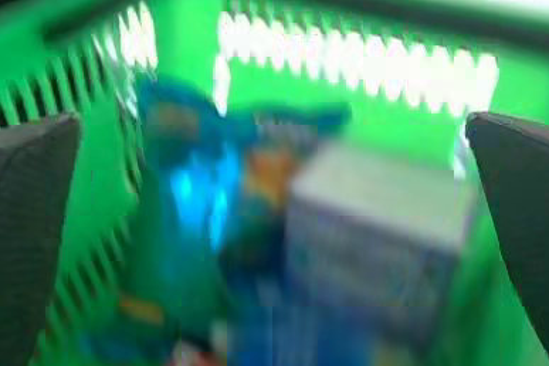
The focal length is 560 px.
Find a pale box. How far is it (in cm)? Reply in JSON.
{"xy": [375, 237], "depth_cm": 23.5}
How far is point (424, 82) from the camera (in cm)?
32.0
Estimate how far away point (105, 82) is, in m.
0.335
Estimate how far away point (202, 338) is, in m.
0.287
